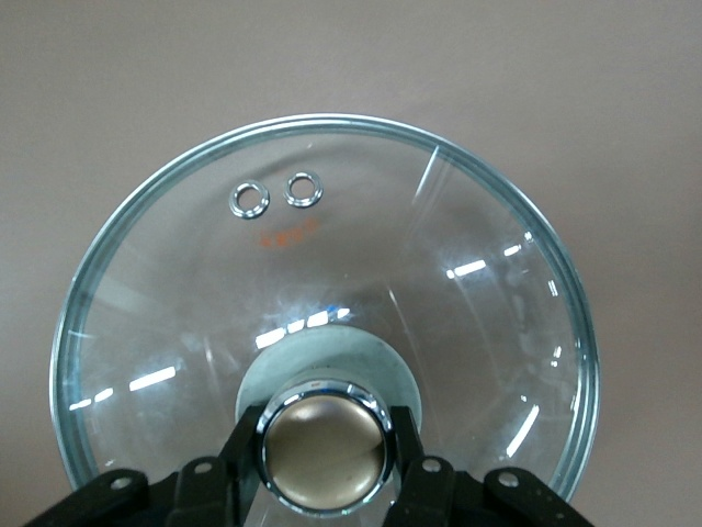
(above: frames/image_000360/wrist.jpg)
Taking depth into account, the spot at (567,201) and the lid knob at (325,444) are twenty centimetres apart.
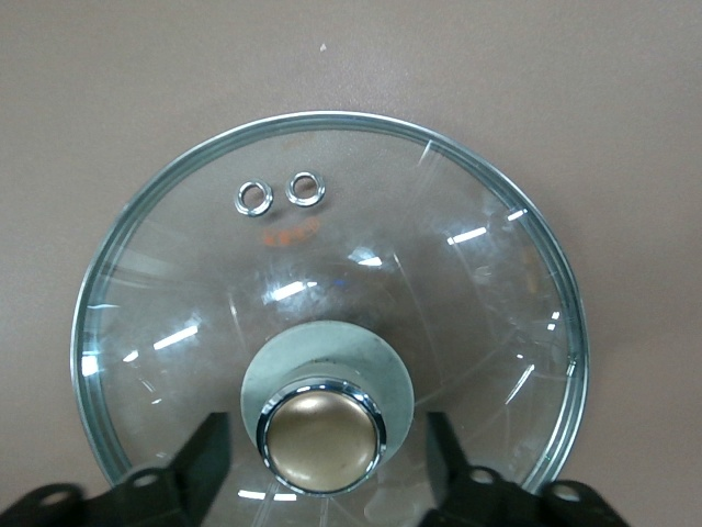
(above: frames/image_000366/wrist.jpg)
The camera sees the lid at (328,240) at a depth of eighteen centimetres.
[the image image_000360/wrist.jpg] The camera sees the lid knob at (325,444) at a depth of thirteen centimetres.
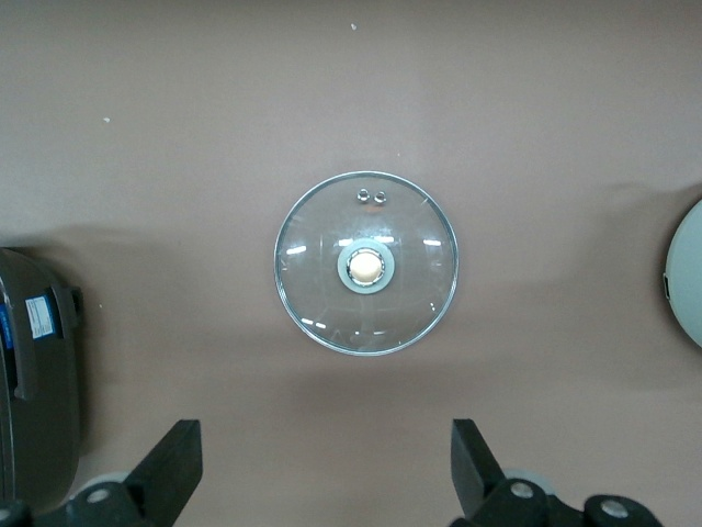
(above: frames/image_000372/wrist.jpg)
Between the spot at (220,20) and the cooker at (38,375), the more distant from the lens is the spot at (220,20).
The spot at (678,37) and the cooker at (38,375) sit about eighty-five centimetres from each other.
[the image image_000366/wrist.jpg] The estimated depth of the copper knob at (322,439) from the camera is thirteen centimetres.
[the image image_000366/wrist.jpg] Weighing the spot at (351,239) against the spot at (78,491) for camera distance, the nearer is the spot at (78,491).
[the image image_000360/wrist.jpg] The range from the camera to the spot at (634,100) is twenty-four centimetres.
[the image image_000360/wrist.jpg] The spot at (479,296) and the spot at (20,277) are twenty-six centimetres apart.
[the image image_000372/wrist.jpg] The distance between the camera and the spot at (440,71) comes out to fifty-four centimetres.
